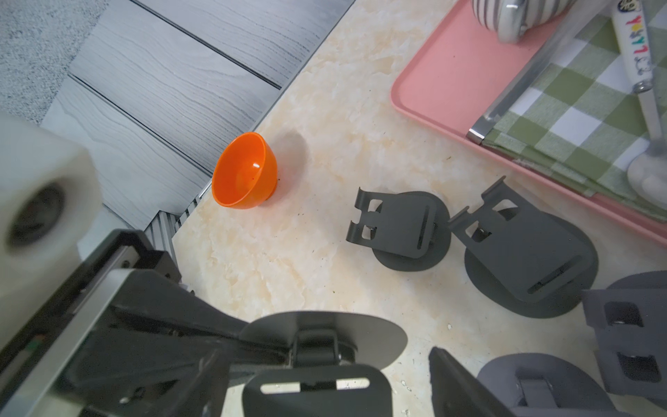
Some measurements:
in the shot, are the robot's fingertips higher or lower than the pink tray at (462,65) Lower.
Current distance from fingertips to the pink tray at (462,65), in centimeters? 31.9 cm.
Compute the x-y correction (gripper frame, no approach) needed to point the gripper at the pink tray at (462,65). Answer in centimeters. 15.1 cm to the right and 11.7 cm up.
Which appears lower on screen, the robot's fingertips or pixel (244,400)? Pixel (244,400).
